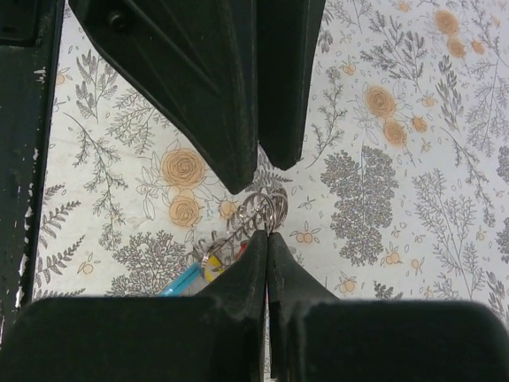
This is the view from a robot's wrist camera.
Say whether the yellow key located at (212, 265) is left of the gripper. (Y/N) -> Y.
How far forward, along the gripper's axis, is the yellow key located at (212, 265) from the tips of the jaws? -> 6.5 centimetres.
